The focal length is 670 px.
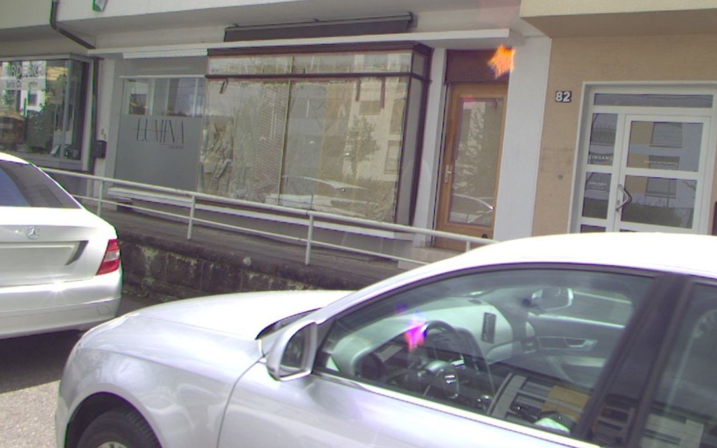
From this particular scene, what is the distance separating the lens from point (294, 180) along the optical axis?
10413 mm

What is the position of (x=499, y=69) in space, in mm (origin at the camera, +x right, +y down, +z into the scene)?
(1908, -2004, 8787)

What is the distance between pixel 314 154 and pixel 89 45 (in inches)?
262

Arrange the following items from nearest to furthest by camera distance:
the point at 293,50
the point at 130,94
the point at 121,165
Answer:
1. the point at 293,50
2. the point at 121,165
3. the point at 130,94

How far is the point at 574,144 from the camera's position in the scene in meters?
8.08

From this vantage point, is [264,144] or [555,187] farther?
[264,144]

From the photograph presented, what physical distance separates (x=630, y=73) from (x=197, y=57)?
741 centimetres

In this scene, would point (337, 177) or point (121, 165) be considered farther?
point (121, 165)

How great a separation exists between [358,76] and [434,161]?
160 cm

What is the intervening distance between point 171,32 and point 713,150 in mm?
9755

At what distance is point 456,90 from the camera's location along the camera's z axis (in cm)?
944

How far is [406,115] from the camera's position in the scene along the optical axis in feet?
30.1

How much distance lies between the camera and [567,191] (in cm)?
813

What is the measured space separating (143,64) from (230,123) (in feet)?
8.96

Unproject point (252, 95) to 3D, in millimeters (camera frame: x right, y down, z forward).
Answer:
(-1689, -2015, 11027)

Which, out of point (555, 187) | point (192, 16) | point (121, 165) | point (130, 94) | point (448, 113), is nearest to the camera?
point (555, 187)

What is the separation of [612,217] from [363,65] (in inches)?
163

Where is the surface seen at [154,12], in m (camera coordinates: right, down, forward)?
(-3.41, -3.45, 11.68)

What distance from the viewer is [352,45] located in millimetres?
9676

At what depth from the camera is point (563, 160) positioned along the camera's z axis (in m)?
8.15

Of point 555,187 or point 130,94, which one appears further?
point 130,94

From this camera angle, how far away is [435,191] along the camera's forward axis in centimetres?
941

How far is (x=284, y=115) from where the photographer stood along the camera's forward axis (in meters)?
10.6
